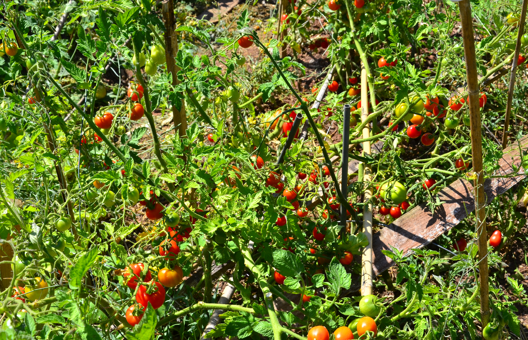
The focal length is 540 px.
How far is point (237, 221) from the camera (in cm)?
115.8
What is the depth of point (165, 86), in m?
1.227
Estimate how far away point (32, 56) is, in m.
1.256
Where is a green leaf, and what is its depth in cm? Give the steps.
Position in the image: (82, 268)
Endpoints: (70, 288), (95, 247)
Apparent size = √((95 − 70)² + (288 − 247)²) = 48 px
Actual size ≈ 7.7 cm
Distance = focal length × actual size / apparent size = 540 × 7.7 / 48 = 86.6 cm
